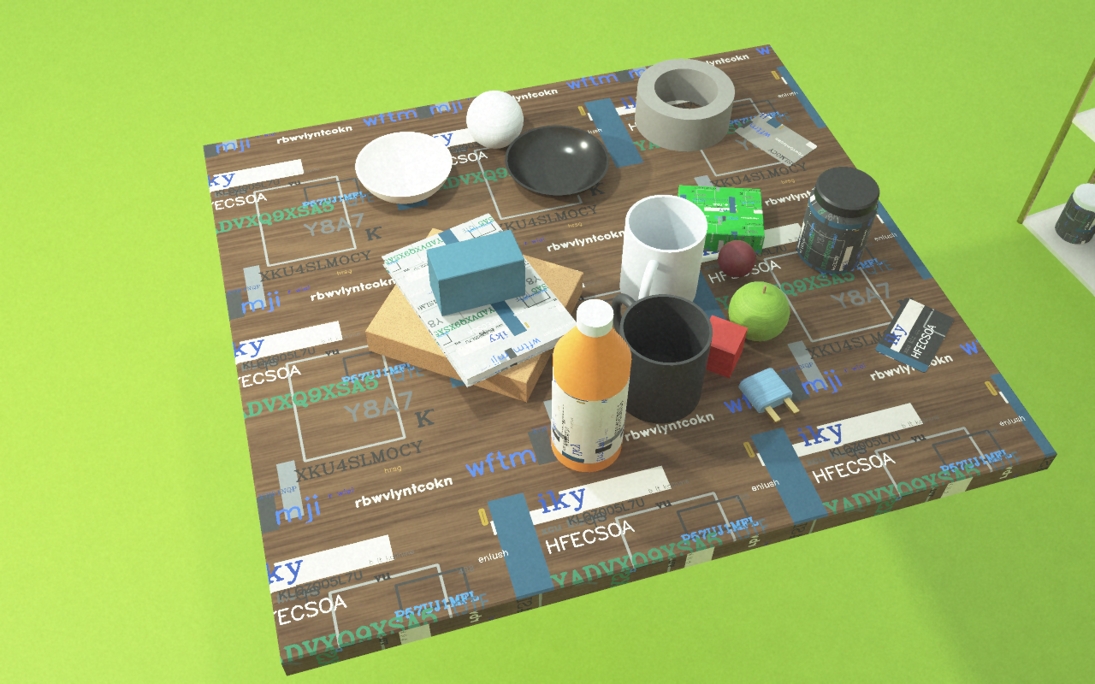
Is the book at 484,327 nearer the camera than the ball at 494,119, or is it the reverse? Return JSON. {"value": "book"}
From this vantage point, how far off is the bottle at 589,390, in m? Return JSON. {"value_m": 0.92}
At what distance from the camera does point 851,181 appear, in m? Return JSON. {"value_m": 1.13}
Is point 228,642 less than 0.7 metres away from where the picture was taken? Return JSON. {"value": false}
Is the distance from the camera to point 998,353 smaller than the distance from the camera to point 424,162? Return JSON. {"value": false}
